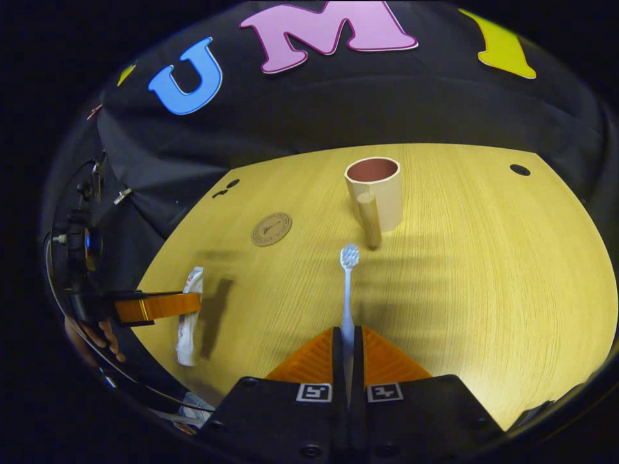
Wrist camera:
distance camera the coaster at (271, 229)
about 41.2 centimeters
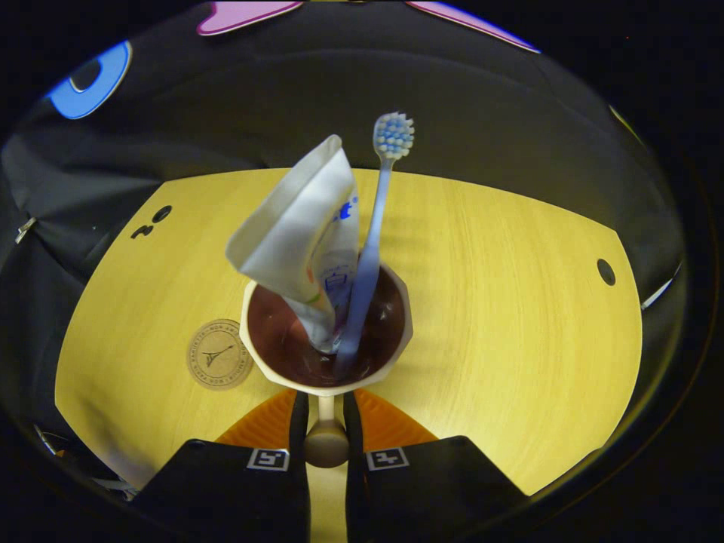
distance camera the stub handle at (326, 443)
about 8.1 centimeters
